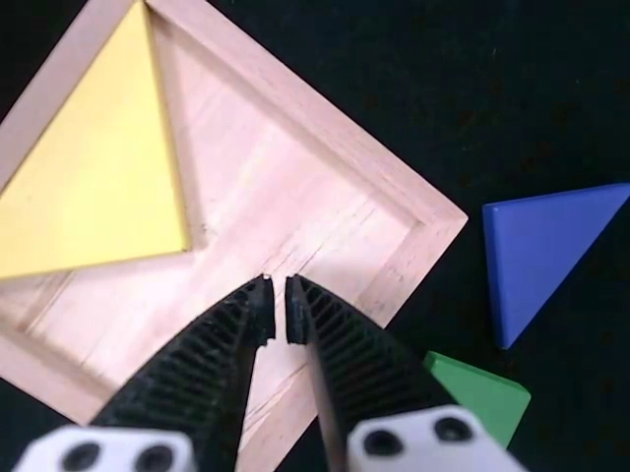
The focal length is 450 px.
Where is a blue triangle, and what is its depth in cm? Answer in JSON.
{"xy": [541, 247], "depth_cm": 14.1}
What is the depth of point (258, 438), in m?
0.144
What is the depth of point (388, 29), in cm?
13.6
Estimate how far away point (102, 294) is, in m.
0.136
